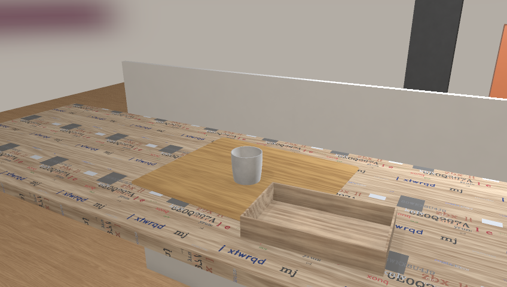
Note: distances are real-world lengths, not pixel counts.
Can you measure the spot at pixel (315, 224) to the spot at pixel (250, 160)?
Approximately 0.197 m
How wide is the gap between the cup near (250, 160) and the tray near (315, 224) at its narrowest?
Approximately 0.075 m
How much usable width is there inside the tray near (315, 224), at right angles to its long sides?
Approximately 0.129 m
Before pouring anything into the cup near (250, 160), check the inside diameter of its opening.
Approximately 0.063 m
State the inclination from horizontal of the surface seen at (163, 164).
Approximately 1 deg
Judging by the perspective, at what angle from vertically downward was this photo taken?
Approximately 69 deg
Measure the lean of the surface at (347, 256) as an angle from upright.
Approximately 0 deg
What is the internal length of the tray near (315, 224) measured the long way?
Approximately 0.219 m
